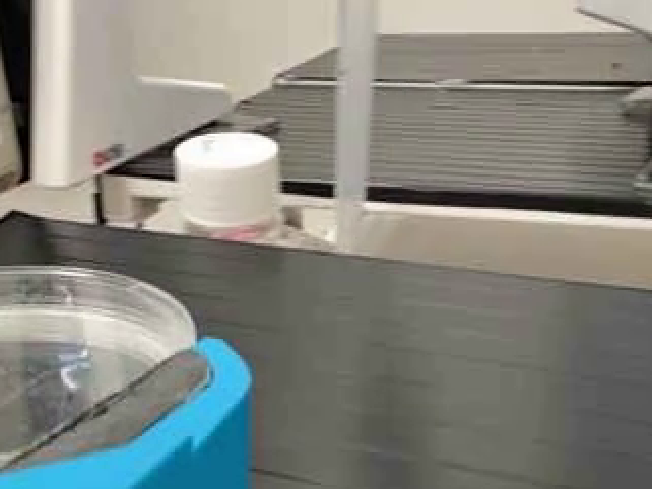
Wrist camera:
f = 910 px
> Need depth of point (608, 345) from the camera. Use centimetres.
25.5 cm
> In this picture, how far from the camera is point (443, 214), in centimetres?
40.1 cm
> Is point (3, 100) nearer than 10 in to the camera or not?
no
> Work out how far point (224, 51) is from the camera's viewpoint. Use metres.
1.245 m
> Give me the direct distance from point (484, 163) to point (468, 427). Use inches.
9.8 in
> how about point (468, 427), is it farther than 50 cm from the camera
no
